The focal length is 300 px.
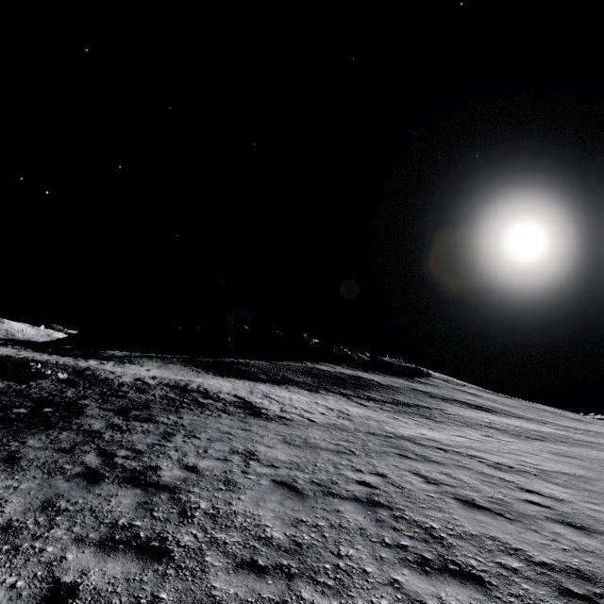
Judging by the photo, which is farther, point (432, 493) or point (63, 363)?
point (63, 363)

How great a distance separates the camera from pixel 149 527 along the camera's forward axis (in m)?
4.54

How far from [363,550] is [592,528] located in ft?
17.4

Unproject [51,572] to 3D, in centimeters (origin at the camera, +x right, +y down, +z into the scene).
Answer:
(-287, 310, 346)

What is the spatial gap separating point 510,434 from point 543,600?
22707mm

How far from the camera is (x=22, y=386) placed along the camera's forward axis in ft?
58.3

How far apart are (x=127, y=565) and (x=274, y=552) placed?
71.0 inches

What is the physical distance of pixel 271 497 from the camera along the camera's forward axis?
587 centimetres

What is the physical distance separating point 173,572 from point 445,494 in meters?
6.12

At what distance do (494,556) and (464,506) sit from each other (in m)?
2.04

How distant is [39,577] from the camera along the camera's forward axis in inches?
133

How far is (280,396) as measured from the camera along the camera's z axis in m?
24.7

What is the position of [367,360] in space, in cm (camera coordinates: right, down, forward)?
(1693, 1498, 7794)

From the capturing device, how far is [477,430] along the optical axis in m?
21.7

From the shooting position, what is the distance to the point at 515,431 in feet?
77.8

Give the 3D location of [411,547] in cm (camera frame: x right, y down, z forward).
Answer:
(167, 372, 457)

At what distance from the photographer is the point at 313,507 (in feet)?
18.5

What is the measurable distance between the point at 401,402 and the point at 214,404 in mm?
23085

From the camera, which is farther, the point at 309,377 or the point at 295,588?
the point at 309,377

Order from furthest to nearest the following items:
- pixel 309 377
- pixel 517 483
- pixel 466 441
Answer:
pixel 309 377 > pixel 466 441 > pixel 517 483

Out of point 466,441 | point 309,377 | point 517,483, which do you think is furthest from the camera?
point 309,377

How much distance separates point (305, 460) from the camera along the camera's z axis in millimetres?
8664

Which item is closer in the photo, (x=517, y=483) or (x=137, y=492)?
(x=137, y=492)
